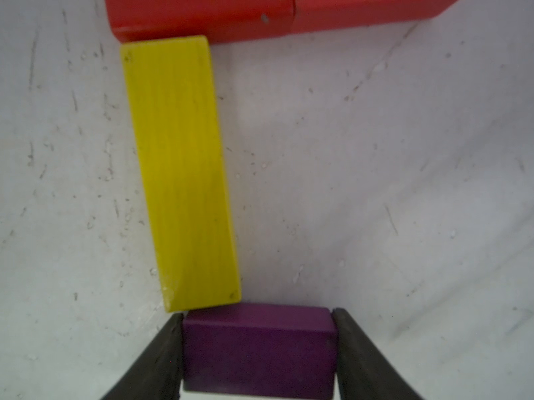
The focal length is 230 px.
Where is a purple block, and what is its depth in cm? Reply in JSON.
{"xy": [255, 349], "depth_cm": 8.4}
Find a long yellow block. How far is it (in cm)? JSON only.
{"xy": [168, 67], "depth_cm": 7.6}
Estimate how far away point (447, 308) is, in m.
0.11
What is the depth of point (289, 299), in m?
0.10
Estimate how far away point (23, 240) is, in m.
0.09
